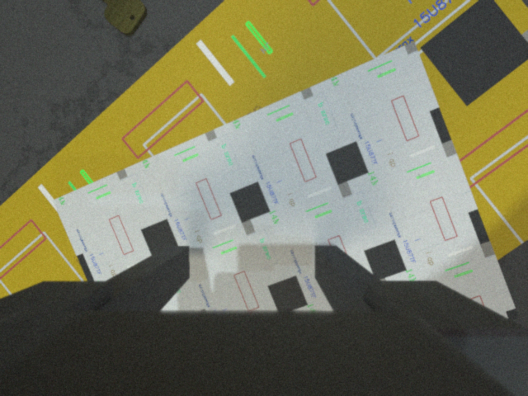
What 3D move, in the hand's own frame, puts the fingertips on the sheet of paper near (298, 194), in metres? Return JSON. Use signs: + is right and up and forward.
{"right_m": 0.033, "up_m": 0.044, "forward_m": 0.018}
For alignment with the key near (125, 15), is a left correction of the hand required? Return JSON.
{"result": true}
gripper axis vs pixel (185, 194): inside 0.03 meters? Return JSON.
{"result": false}
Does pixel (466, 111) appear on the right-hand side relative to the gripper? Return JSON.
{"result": true}
